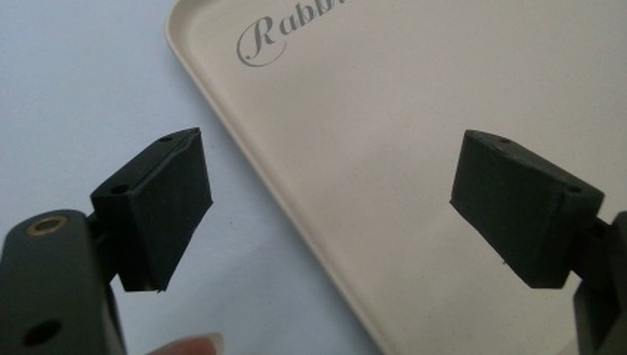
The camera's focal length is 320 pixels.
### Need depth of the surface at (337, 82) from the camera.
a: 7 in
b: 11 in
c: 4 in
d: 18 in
a

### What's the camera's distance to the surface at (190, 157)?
4 in

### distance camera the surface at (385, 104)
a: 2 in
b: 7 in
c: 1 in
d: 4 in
b

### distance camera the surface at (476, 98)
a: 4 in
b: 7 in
b

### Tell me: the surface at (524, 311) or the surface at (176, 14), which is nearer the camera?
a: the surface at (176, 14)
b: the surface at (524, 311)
b

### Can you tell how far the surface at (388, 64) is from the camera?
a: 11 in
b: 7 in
b

